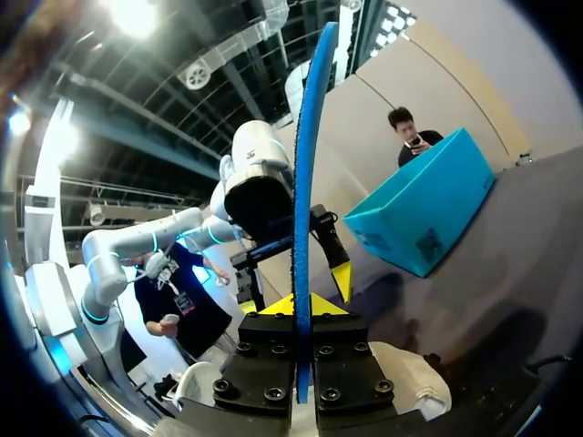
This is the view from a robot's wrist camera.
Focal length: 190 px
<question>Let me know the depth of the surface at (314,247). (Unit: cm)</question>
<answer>about 160.1 cm</answer>
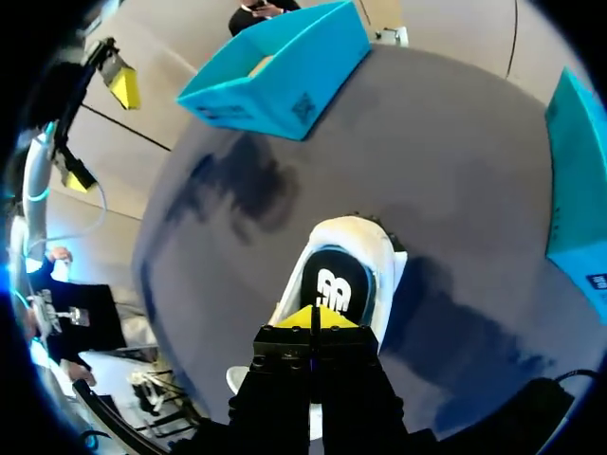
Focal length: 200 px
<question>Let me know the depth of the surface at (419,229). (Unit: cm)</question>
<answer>about 20.9 cm</answer>
